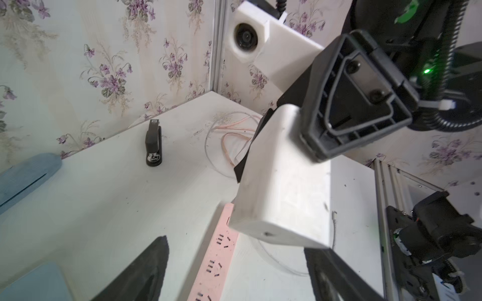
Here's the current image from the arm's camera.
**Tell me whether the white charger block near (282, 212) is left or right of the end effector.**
right

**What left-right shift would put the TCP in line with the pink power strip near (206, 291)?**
left by 47 millimetres

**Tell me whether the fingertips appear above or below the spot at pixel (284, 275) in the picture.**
above

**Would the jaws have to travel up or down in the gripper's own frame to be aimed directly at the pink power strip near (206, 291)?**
down

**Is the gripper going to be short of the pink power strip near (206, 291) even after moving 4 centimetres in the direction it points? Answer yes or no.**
yes

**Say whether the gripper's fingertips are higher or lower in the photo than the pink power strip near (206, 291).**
higher

